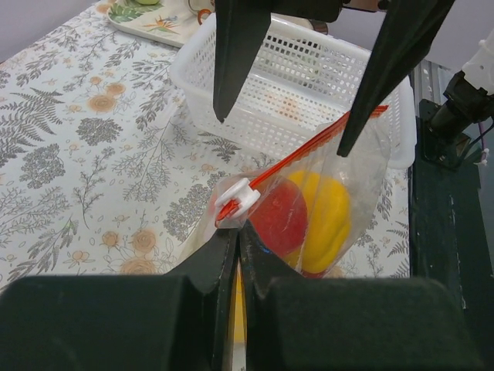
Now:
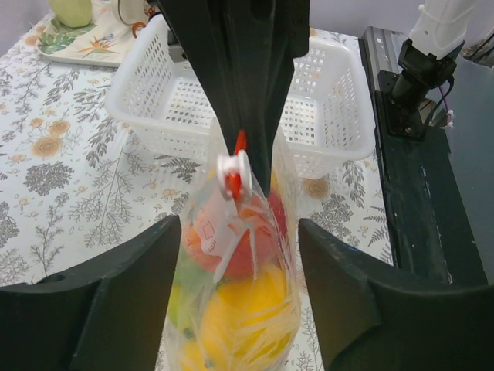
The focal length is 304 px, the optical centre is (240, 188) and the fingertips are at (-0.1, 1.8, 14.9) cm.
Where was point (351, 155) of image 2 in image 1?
[390, 163]
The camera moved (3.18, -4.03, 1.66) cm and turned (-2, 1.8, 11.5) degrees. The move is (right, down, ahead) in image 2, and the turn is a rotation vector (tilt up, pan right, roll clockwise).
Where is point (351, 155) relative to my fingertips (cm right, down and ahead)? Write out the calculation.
Match in image 1: (390, 163)
Lens distortion: small
Without the rotation = (390, 163) rotated by (2, -1.8, -11.5) degrees = (370, 125)
Shift in y = 125 − 155 = -30 px
Pixels from centre = 125 − 188 = -63 px
Depth = (focal length × move down − pixels from centre × move ahead) ÷ shift = (304 × (-4.03) − (-63) × 1.66) ÷ (-30) = (-1225.12 − (-104.58)) ÷ (-30) = -1120.54 ÷ (-30) = 37.4 cm
Right of the camera = (x − centre x) × depth ÷ focal length = (351 − 240) × 37.4 ÷ 304 = 13.7 cm
Down from the camera = (y − centre y) × depth ÷ focal length = (155 − 188) × 37.4 ÷ 304 = -4.1 cm
Offset = (right, down, depth) − fingertips = (13.7, -4.1, 37.4) − (-0.1, 1.8, 14.9) = (13.8, -5.9, 22.5) cm
If I closed now, would that point be between the fingertips? no
